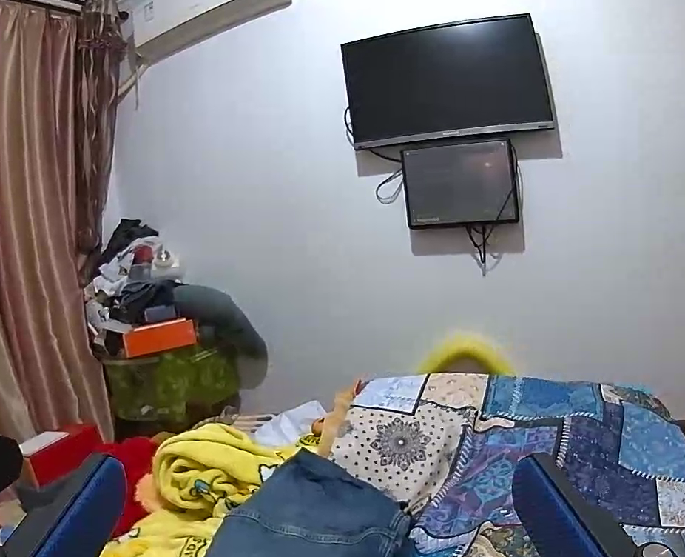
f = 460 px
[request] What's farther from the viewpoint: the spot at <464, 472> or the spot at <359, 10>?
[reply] the spot at <359, 10>
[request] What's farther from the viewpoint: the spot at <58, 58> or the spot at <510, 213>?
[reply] the spot at <58, 58>
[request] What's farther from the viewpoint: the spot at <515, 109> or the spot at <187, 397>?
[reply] the spot at <187, 397>
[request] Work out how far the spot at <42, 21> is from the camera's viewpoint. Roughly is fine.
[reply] 1.6 meters
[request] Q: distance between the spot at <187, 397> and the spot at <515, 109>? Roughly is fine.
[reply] 1.6 meters
